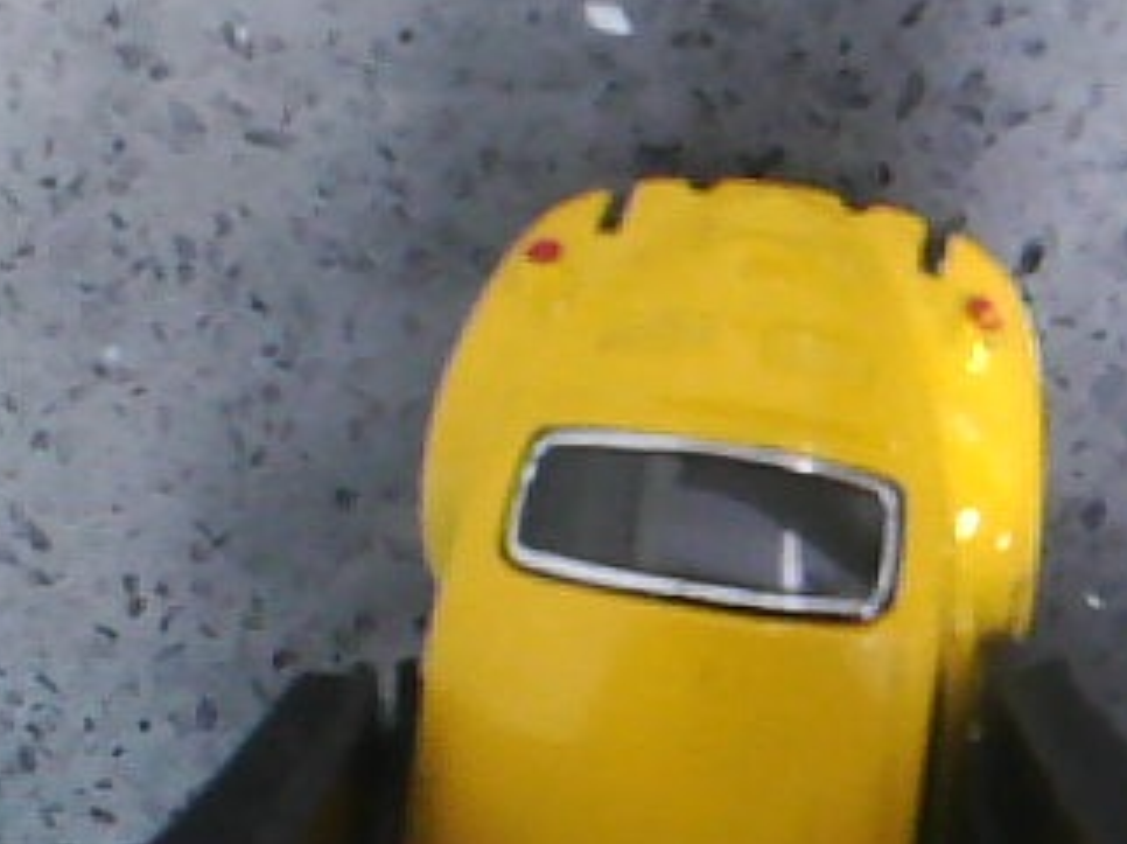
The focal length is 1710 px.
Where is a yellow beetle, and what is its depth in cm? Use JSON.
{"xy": [736, 453], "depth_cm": 11.4}
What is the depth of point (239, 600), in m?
0.160
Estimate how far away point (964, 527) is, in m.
0.118
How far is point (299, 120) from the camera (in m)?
0.149
